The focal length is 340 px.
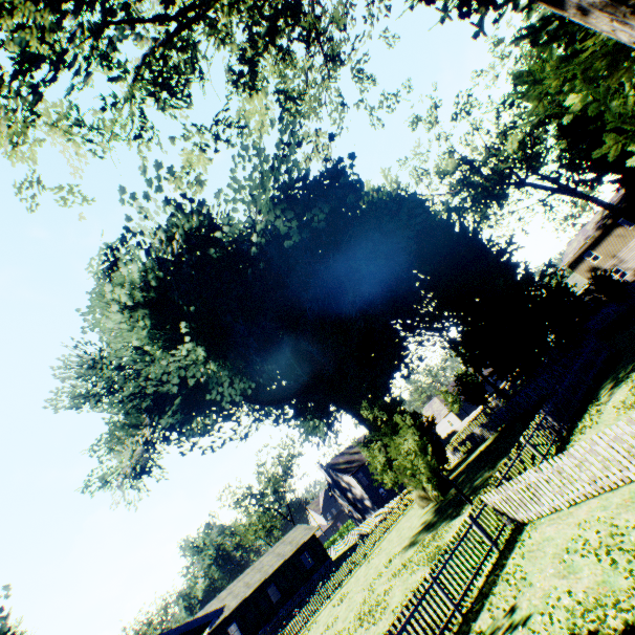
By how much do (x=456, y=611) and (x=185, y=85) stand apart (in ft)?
46.0

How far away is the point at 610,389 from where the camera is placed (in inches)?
600

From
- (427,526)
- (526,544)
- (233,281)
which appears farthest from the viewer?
(233,281)

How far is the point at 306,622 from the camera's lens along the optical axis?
24.9m

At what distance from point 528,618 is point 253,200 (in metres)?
21.7

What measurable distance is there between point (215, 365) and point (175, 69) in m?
17.8

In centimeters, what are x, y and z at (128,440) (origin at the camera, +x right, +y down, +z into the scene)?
(-1542, 1003, 2722)

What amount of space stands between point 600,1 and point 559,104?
21.7 meters

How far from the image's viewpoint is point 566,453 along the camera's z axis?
9.12 meters

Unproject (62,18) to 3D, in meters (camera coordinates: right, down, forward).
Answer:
(-3.49, -4.09, 4.71)

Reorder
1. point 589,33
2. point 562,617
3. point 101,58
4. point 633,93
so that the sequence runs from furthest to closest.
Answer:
point 633,93 → point 589,33 → point 562,617 → point 101,58

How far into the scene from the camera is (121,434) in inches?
1170

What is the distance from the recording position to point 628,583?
591cm

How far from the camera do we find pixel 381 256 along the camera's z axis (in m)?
20.3

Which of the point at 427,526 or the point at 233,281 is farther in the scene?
the point at 233,281

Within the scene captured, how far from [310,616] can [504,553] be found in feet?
73.5

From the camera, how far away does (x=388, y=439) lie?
58.6 feet

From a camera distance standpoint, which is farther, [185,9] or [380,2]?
[380,2]

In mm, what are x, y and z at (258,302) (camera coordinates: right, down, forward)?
(-4485, -1140, 25368)

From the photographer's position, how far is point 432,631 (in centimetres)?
886

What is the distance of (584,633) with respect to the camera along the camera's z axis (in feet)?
18.9

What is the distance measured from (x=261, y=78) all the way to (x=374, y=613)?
2314 cm

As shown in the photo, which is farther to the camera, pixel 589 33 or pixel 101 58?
pixel 589 33
